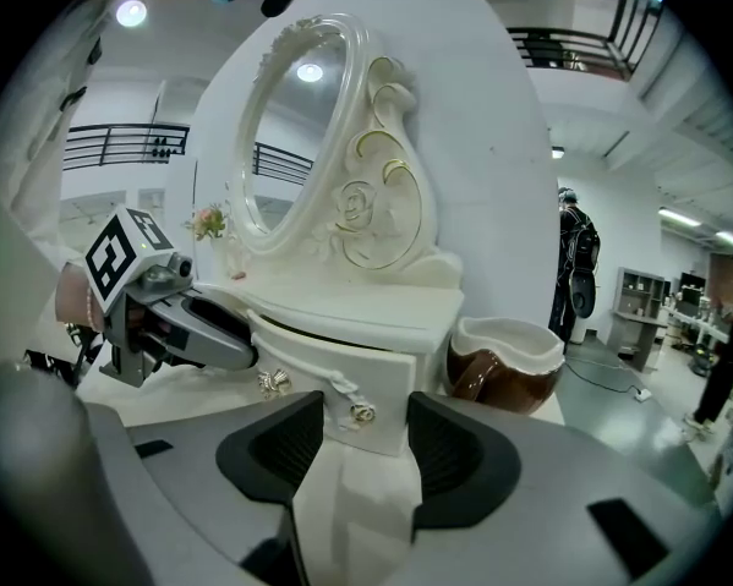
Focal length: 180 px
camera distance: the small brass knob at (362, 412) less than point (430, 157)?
yes
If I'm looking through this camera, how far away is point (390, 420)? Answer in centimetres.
The camera sees point (390, 420) at a depth of 9.1 cm.
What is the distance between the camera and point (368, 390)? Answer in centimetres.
The camera sees point (368, 390) at a depth of 9.2 cm.
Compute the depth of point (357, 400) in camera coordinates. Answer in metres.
In camera coordinates, point (357, 400) has a depth of 0.093 m.
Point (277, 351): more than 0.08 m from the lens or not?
yes
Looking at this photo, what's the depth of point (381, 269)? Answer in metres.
The estimated depth of point (381, 269) from the camera is 0.223 m.
